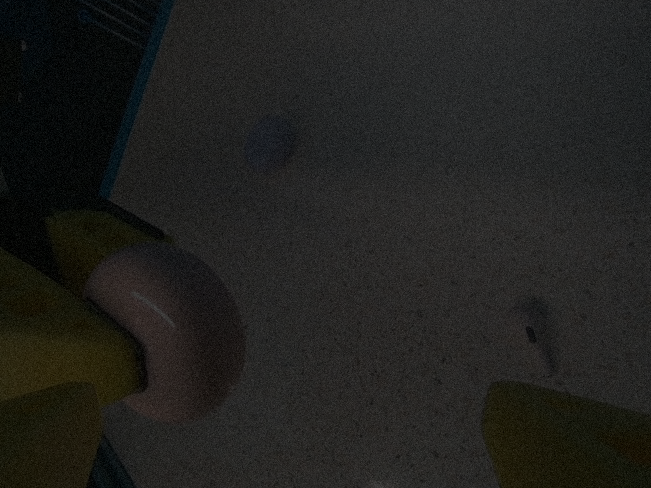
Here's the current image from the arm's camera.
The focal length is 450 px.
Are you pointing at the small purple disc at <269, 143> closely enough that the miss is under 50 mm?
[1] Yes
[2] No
1
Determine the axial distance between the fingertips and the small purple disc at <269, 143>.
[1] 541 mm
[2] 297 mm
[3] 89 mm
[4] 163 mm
2
